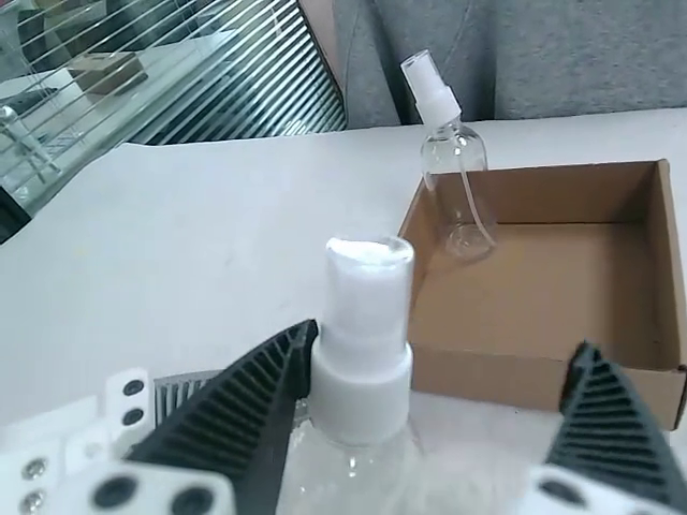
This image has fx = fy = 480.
Going by depth from the camera, is the point at (592, 143) the nearer one relative to the point at (652, 377)? Answer in JSON. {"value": false}
How far from the camera would you say the point at (236, 296) is, in millimetres? A rough figure will do. Answer in JSON. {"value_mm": 407}
Compare the depth of the point at (198, 211) and the point at (91, 329); which is closer to the camera? Answer in JSON. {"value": "point at (91, 329)"}
How much farther from the viewer is the point at (85, 130) than the point at (245, 206), in millimetres? A rough figure will do. Answer in JSON. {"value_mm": 335}
Please determine how far apart the point at (592, 143) and the point at (198, 211) are. (in millimetres) A rough figure will do. Answer in JSON. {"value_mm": 398}
